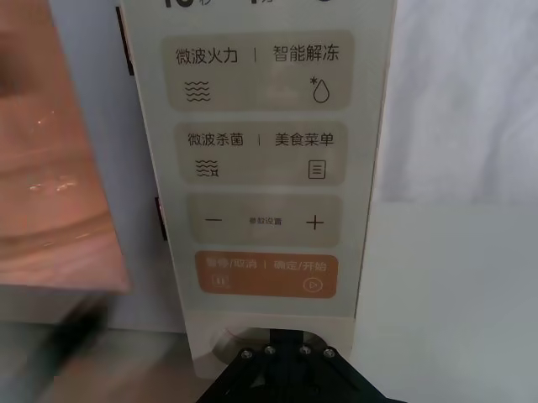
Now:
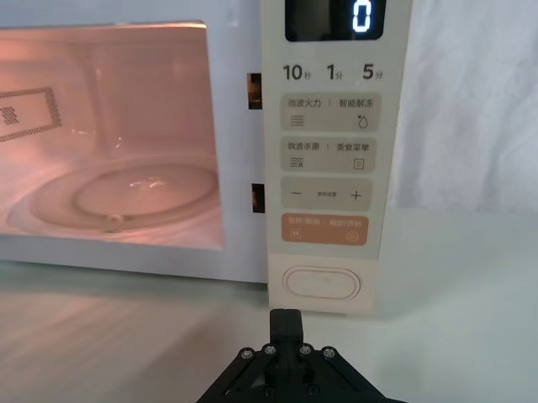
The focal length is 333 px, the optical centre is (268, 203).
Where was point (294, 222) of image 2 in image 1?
[216, 266]
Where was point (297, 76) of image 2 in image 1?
[185, 1]
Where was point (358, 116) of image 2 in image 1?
[311, 79]
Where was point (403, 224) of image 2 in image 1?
[388, 226]
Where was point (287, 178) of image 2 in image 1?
[196, 196]
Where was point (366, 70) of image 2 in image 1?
out of view
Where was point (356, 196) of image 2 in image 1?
[314, 223]
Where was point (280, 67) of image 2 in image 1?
out of view
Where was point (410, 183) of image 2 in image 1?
[396, 170]
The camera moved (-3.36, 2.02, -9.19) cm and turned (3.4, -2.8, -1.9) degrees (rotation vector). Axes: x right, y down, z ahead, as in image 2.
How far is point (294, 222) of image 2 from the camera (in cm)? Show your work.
Same point in image 1: (216, 266)
Lens distortion: small
Without the rotation = (216, 266) rotated by (-3.4, 2.8, 1.9) degrees = (230, 285)
Disparity in x = 230 − 294 = -64 px
Pixels from centre = 230 − 268 = -38 px
Depth = (focal length × move right − pixels from centre × move ahead) ÷ disparity = (333 × (-3.36) − (-38) × (-9.19)) ÷ (-64) = (-1118.88 − 349.22) ÷ (-64) = -1468.1 ÷ (-64) = 22.9 cm
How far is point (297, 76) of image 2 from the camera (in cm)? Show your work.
Same point in image 1: (185, 1)
Lens distortion: small
Without the rotation = (185, 1) rotated by (-3.4, 2.8, 1.9) degrees = (211, 27)
Disparity in x = 211 − 297 = -86 px
Pixels from centre = 211 − 268 = -57 px
Depth = (focal length × move right − pixels from centre × move ahead) ÷ disparity = (333 × (-3.36) − (-57) × (-9.19)) ÷ (-86) = (-1118.88 − 523.83) ÷ (-86) = -1642.71 ÷ (-86) = 19.1 cm
